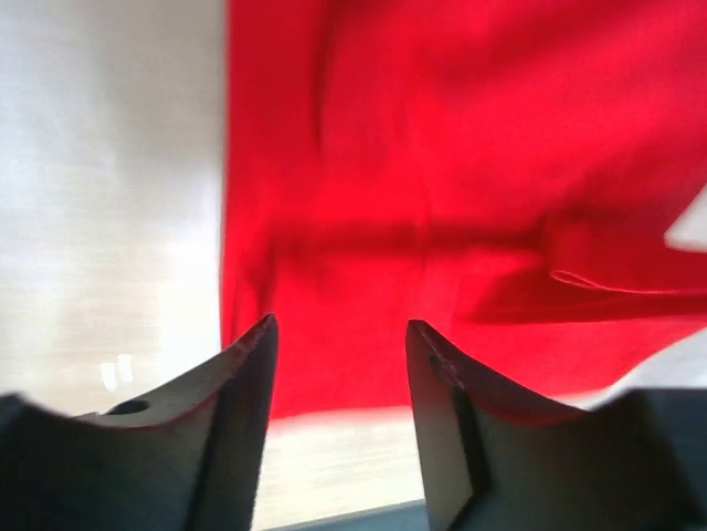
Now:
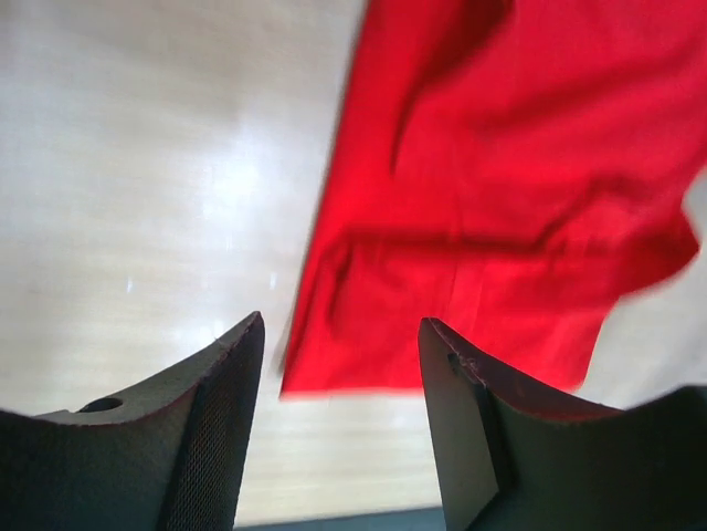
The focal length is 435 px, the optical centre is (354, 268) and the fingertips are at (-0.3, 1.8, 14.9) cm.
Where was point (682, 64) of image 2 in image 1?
out of view
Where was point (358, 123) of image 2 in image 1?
[256, 85]
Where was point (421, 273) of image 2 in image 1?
[379, 276]
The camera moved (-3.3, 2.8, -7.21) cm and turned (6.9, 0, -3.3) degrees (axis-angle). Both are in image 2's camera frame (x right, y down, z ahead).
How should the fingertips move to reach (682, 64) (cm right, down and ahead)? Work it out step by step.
In image 1: out of view, so can't triangulate
Estimated depth ≈ 24.6 cm
Right of the camera ≈ 18.8 cm
Down from the camera ≈ -11.6 cm
From the fingertips = (right, down, depth) - fingertips = (18.8, -11.6, 24.6) - (-0.3, 1.8, 14.9) = (19.1, -13.4, 9.7) cm
Between the fingers? no
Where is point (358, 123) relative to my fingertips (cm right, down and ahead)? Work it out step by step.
In image 1: (256, 85)
Lens distortion: small
Without the rotation = (256, 85) rotated by (-6.9, 0, 3.3) degrees = (269, 139)
Parallax in x = 269 - 358 = -89 px
Pixels from centre = 269 - 354 = -85 px
Depth = (focal length × move right - pixels from centre × move ahead) / parallax = (435 × (-3.3) - (-85) × (-7.21)) / (-89) = (-1435.5 - 612.85) / (-89) = -2048.35 / (-89) = 23.0 cm
Right of the camera = (x - centre x) × depth / focal length = (358 - 354) × 23.0 / 435 = 0.2 cm
Down from the camera = (y - centre y) × depth / focal length = (123 - 268) × 23.0 / 435 = -7.7 cm
From the fingertips = (right, down, depth) - fingertips = (0.2, -7.7, 23.0) - (-0.3, 1.8, 14.9) = (0.5, -9.5, 8.1) cm
Between the fingers? no
